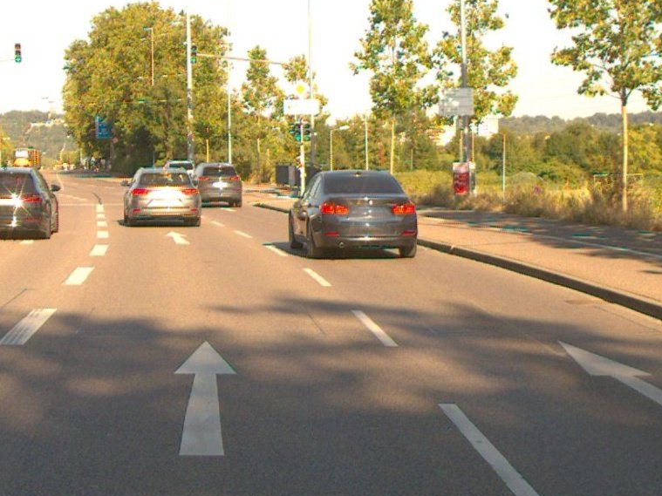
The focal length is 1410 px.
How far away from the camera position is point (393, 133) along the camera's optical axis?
5643cm

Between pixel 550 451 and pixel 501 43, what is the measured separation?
38.3 metres

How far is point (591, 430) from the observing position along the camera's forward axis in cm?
850

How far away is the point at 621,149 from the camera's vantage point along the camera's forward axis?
32077mm

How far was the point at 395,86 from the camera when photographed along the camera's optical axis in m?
54.8

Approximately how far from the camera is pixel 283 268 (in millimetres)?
20993

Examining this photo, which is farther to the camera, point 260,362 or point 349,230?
point 349,230

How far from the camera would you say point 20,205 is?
27334 millimetres

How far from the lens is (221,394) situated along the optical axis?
965cm

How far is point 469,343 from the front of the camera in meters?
12.5

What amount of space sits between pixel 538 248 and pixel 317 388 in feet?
44.3

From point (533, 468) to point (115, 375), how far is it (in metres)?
4.06

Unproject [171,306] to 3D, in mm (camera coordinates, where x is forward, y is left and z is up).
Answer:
(15276, 1730, -610)

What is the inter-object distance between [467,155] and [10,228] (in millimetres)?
16881

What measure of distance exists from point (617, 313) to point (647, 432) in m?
6.47

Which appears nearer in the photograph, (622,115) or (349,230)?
(349,230)

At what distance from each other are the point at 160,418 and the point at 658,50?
2456 cm

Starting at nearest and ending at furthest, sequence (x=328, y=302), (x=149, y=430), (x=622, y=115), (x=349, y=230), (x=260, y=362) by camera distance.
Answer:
(x=149, y=430)
(x=260, y=362)
(x=328, y=302)
(x=349, y=230)
(x=622, y=115)

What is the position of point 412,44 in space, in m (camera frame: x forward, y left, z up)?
(55.62, -3.24, 7.63)

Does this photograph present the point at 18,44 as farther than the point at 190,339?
Yes

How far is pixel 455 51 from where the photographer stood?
147ft

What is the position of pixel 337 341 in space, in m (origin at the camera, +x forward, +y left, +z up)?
(12.47, -0.05, -0.77)

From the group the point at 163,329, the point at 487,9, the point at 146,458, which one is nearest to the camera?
the point at 146,458
